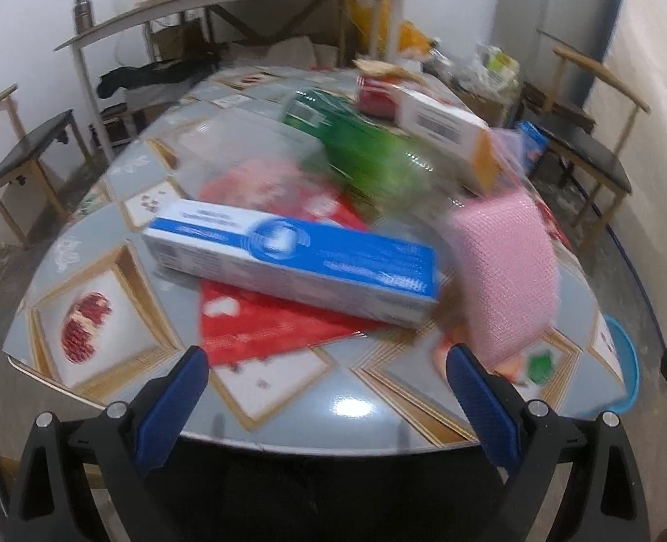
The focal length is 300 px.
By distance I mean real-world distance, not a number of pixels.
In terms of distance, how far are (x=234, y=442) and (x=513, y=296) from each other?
0.190 metres

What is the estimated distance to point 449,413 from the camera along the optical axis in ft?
0.509

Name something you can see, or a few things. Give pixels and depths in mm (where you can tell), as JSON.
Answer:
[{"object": "clear plastic container", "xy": [225, 152]}, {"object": "green bottle", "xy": [361, 147], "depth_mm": 228}, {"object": "table", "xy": [366, 409], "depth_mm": 158}, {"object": "red wrapper", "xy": [259, 322], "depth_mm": 189}, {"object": "pink sponge", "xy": [504, 273], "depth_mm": 164}]

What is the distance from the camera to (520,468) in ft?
0.150

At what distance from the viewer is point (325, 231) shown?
194 mm

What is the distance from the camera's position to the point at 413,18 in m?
1.426

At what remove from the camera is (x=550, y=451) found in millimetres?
46

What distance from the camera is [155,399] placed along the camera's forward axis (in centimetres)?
6.9

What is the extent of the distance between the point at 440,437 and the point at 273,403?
100 millimetres

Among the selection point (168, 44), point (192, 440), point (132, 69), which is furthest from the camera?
point (168, 44)

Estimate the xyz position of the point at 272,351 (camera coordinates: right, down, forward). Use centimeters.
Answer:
(-3.8, 5.0, 17.7)

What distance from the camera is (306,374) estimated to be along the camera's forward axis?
169 mm

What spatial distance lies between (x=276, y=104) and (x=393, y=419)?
1.515 ft

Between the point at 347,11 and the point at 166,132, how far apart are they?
1.563 meters

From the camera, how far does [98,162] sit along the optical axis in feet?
3.875

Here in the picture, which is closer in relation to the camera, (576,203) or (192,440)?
(192,440)

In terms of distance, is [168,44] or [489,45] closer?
[168,44]

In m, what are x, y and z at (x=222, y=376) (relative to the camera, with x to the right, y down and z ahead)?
(-0.067, 0.065, 0.164)
